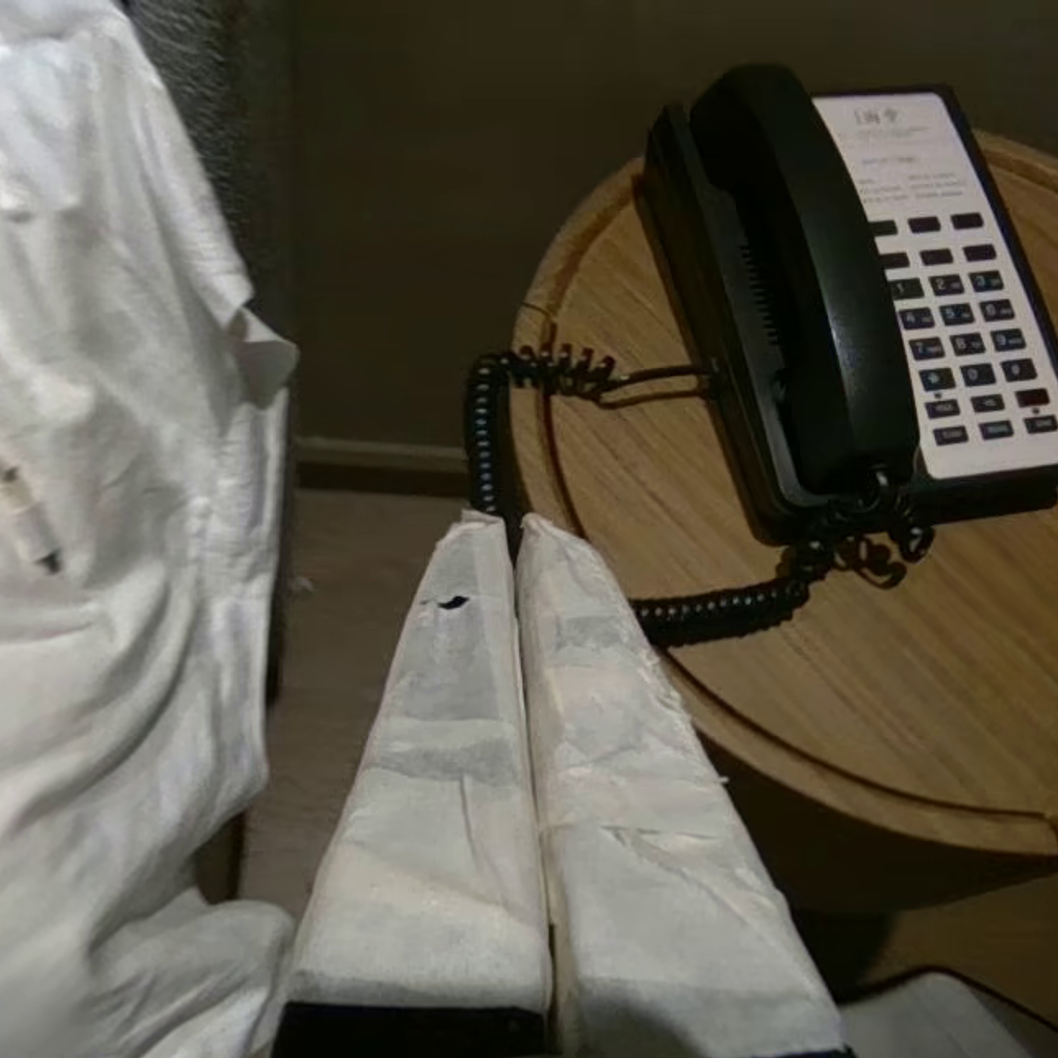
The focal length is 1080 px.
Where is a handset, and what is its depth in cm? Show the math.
Pixel: (761, 137)
Opposite edges: (764, 291), (876, 257)
Size in pixels = √((876 − 764)² + (291 − 257)²) = 117 px
True size ≈ 4.5 cm
Depth = focal length × true size ÷ size in pixels = 1080 × 4.5 ÷ 117 = 41.5 cm
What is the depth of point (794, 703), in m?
0.431
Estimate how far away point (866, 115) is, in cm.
49.2
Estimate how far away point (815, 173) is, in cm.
44.0
